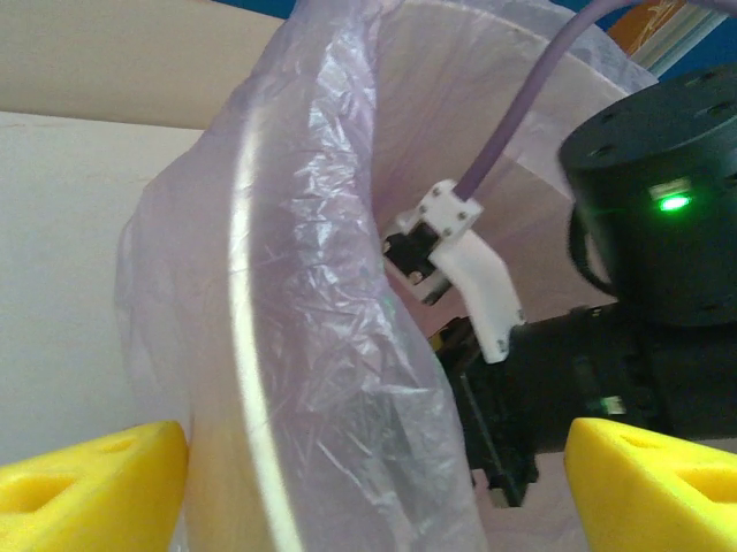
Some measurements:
1. Depth reading at the spot at pixel (240, 528)?
(1) 11.8cm
(2) 7.0cm
(2) 7.0cm
2. Compute the depth of the spot at pixel (388, 127) in camera coordinates.
(1) 20.1cm
(2) 10.6cm
(3) 38.0cm
(1) 20.1cm
3. From where the camera is, is the spot at pixel (466, 200) the more distant one compared to the spot at pixel (688, 85)?
(1) Yes
(2) No
(1) Yes
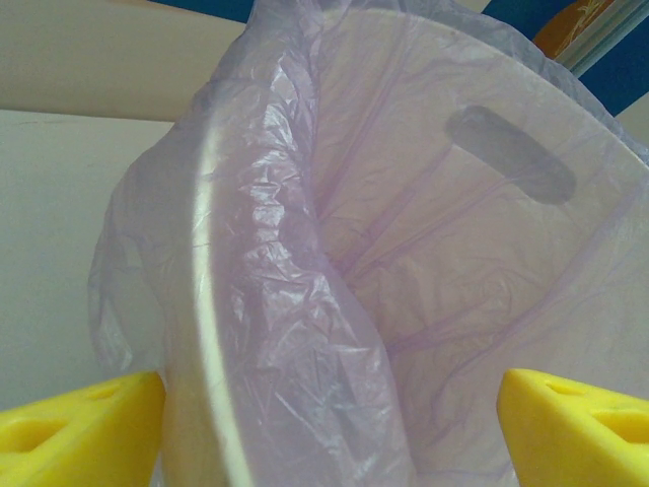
4. Depth reading at the spot at pixel (547, 439)?
(1) 15.6cm
(2) 7.5cm
(3) 1.7cm
(4) 3.6cm
(2) 7.5cm
5. Compute the depth of the spot at pixel (251, 231) in camera coordinates.
(1) 9.2cm
(2) 17.7cm
(1) 9.2cm
6. From where the camera is, is the spot at pixel (61, 451) the more distant one compared to the spot at pixel (144, 127)?
(1) No
(2) Yes
(1) No
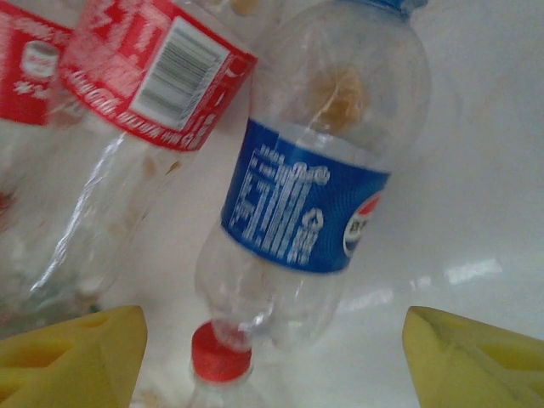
7. Depth reading at the spot at pixel (307, 378)?
(1) 19.7cm
(2) 13.6cm
(1) 19.7cm
8. Compute the depth of the spot at pixel (393, 176) in camera coordinates.
(1) 32.6cm
(2) 15.3cm
(3) 7.2cm
(2) 15.3cm
9. From where the camera is, is the spot at pixel (535, 298) the more distant one compared to the spot at pixel (337, 248)?
(1) Yes
(2) No
(1) Yes
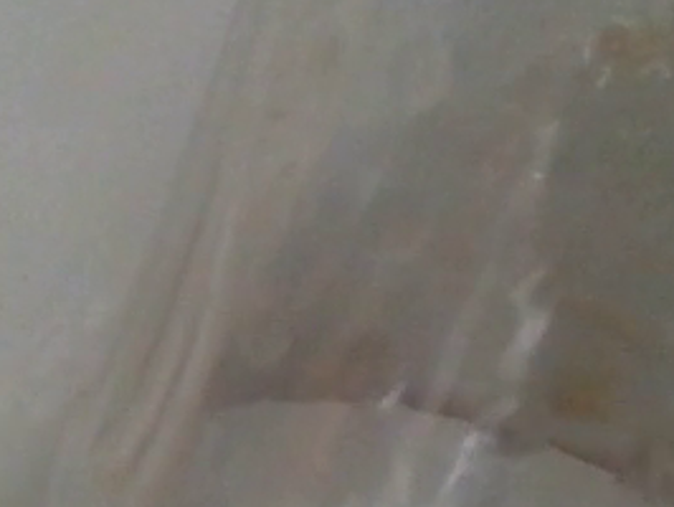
10. Depth reading at the spot at pixel (82, 97)?
(1) 7.2cm
(2) 10.7cm
(2) 10.7cm
11. Compute the depth of the spot at pixel (8, 234) in camera coordinates.
(1) 6.4cm
(2) 11.3cm
(2) 11.3cm
